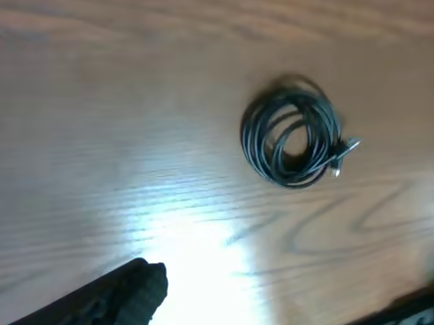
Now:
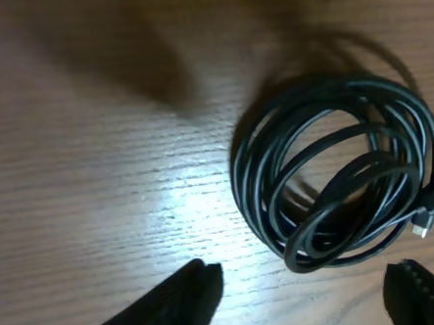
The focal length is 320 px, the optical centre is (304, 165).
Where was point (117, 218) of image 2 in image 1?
[184, 157]
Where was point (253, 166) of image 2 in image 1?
[251, 130]
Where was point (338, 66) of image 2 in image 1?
[288, 86]
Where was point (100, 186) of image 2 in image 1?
[179, 139]
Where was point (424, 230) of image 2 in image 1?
[337, 170]
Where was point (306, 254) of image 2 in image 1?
[276, 174]
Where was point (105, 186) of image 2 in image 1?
[182, 139]
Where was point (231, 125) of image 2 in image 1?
[240, 112]
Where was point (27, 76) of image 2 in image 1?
[159, 87]
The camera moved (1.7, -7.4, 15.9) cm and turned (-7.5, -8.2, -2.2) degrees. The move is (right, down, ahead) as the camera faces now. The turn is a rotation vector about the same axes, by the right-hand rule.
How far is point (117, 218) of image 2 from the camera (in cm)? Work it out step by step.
In image 1: (184, 157)
Lens distortion: small
Without the rotation = (184, 157) rotated by (7.5, 8.2, 2.2) degrees = (234, 112)
Parallax in x = 234 - 117 = 117 px
Pixels from centre = 234 - 304 = -70 px
Depth = (focal length * move right - pixels from centre * move ahead) / parallax = (320 * 1.7 - (-70) * 15.9) / 117 = (544 - (-1113)) / 117 = 1657 / 117 = 14.2 cm
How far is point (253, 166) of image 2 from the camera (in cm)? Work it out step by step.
In image 1: (251, 130)
Lens distortion: small
Without the rotation = (251, 130) rotated by (7.5, 8.2, 2.2) degrees = (299, 86)
Parallax in y = 86 - 166 = -80 px
Pixels from centre = 86 - 165 = -79 px
Depth = (focal length * move down - pixels from centre * move ahead) / parallax = (320 * (-7.4) - (-79) * 15.9) / (-80) = (-2368 - (-1256.1)) / (-80) = -1111.9 / (-80) = 13.9 cm
